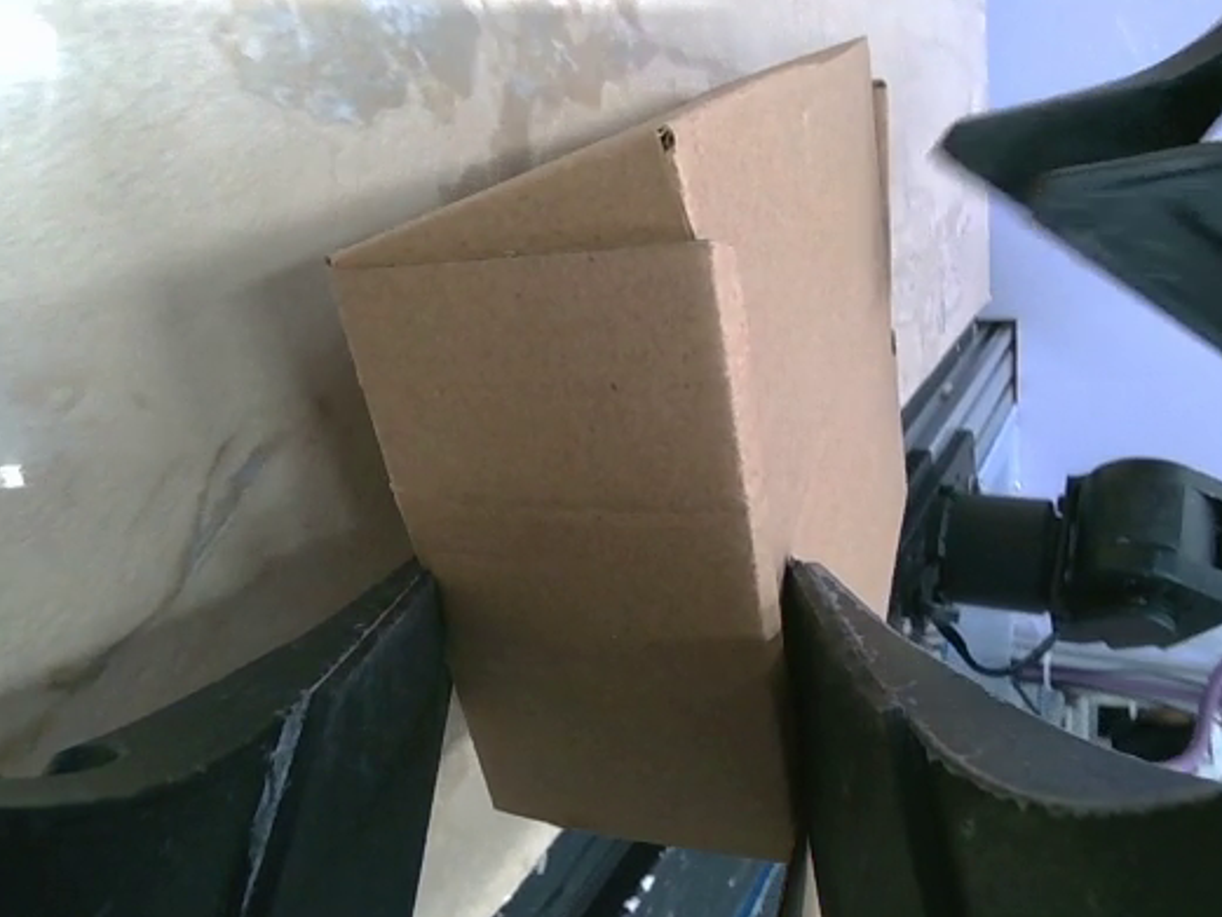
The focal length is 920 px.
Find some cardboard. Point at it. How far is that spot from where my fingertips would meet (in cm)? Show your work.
Where the fingertips would meet: at (621, 576), depth ≈ 14.8 cm
Cardboard: at (622, 352), depth ≈ 10.2 cm
Forward = object depth − fingertip depth = 10.2 − 14.8 = -4.6 cm
Right of the fingertips ≈ 0.3 cm
Down from the fingertips ≈ -3.2 cm
Distance = √(forward² + right² + down²) = √((-4.6)² + 0.3² + (-3.2)²) = 5.6 cm
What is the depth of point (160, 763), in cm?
6.9
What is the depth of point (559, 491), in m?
0.112
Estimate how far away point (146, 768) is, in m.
0.067
